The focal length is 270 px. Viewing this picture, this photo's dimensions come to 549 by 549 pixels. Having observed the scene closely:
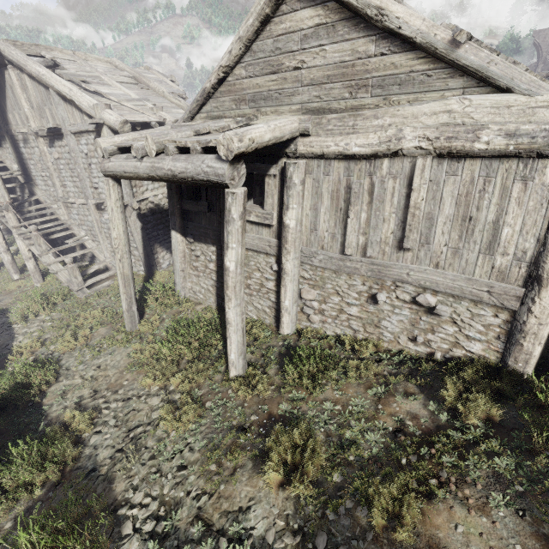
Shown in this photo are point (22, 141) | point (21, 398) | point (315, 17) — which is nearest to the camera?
point (315, 17)

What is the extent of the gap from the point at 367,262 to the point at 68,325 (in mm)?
10632

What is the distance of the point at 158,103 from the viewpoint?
12.9 meters

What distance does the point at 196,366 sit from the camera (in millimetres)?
7047

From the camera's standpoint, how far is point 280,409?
545cm

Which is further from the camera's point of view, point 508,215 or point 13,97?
point 13,97

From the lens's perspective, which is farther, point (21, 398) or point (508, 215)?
point (21, 398)

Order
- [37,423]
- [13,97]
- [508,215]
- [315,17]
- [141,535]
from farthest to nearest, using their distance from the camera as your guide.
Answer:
[13,97], [37,423], [315,17], [508,215], [141,535]

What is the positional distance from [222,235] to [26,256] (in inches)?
434

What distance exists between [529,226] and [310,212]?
3.93 m

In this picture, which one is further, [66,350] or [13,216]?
[13,216]

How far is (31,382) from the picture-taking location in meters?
7.70

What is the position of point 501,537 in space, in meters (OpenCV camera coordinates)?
(2.48, 2.88, 3.01)

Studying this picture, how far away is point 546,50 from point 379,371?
238 feet

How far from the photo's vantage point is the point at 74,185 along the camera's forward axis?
12.5m

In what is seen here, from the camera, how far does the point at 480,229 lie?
4.71m

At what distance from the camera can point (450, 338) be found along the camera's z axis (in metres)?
5.58

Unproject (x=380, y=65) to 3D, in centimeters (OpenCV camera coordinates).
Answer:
(188, -371, 488)

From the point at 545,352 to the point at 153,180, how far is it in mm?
8866

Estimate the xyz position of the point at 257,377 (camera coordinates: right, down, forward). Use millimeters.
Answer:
(-375, 2299, 6156)

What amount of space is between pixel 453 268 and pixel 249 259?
200 inches

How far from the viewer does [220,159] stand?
493 cm

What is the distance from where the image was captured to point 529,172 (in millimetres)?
4199
